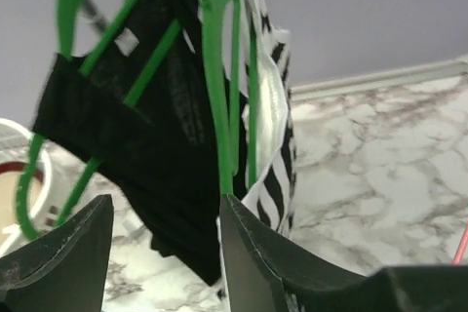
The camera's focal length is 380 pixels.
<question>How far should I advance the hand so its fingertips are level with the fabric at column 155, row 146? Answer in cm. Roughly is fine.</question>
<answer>19 cm</answer>
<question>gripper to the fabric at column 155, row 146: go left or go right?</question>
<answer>Left</answer>
